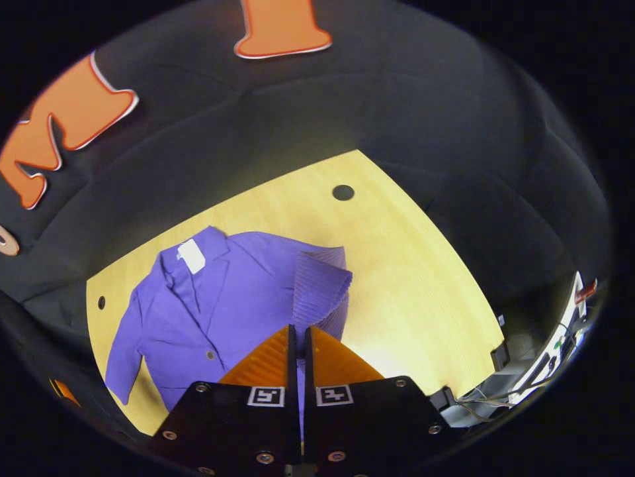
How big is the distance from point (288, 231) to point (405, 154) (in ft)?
1.528

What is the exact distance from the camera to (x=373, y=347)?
0.323m

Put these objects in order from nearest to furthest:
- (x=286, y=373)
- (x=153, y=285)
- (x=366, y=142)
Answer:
(x=286, y=373)
(x=153, y=285)
(x=366, y=142)

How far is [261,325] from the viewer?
35.4 cm

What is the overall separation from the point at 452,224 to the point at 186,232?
1137 mm

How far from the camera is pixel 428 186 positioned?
768 millimetres

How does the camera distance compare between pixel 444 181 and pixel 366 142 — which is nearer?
pixel 366 142

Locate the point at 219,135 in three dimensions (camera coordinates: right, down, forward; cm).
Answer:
(-17.3, -21.7, 32.1)

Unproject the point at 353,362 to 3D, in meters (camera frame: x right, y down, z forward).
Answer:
(0.021, 0.072, 0.093)

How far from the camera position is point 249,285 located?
15.97 inches

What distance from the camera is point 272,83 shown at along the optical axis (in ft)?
0.858

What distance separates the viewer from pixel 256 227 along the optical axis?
495mm

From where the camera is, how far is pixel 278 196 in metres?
0.541

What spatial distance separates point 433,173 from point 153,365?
43.53 inches

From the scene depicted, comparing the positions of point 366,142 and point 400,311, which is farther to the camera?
point 366,142

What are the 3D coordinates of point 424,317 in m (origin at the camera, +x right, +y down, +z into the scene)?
(0.205, 0.163, 0.342)

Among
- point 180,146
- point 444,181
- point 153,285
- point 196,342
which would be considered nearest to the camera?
point 180,146

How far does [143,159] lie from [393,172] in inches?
27.94

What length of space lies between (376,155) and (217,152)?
458mm

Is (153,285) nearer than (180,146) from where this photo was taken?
No

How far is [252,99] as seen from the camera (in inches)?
11.00

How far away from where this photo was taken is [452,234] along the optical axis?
3.218 feet

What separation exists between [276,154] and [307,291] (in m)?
0.409
